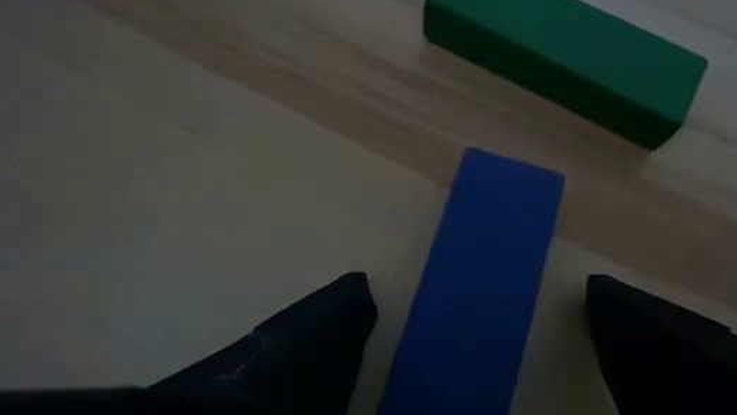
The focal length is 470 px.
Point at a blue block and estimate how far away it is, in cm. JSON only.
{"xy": [482, 280], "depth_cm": 8.8}
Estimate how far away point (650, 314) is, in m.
0.081
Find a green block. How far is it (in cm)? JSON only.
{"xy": [566, 44], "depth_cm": 11.2}
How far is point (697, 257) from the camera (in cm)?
10.8
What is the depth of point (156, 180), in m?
0.108
